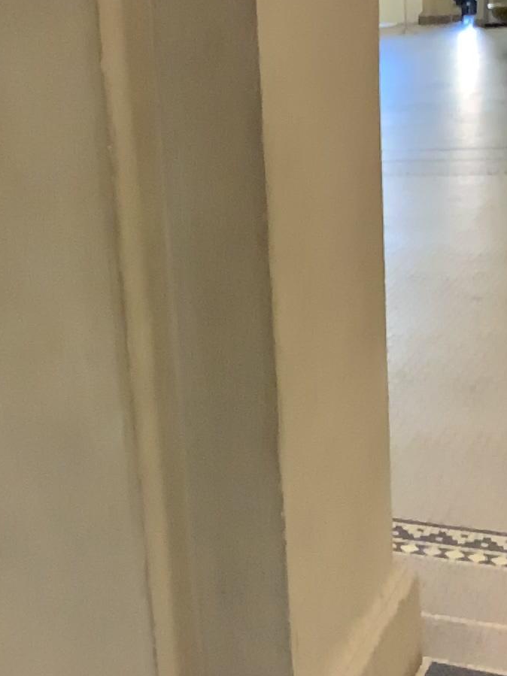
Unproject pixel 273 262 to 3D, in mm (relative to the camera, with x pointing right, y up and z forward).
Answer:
(32, 125, 1972)

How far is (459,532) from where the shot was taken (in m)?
3.38

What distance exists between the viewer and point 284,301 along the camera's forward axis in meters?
2.02

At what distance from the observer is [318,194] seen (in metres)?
2.14

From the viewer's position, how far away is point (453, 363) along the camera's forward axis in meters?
4.77

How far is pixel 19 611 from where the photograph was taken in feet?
6.96

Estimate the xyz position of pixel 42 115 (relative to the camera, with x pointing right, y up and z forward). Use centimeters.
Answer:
(-32, 34, 181)

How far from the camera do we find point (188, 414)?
203 cm

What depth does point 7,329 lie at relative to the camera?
6.41ft

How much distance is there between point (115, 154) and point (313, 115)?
0.42 m

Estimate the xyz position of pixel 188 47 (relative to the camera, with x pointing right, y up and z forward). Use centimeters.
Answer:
(-10, 46, 188)

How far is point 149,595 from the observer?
203cm

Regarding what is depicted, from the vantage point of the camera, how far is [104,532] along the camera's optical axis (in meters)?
2.00
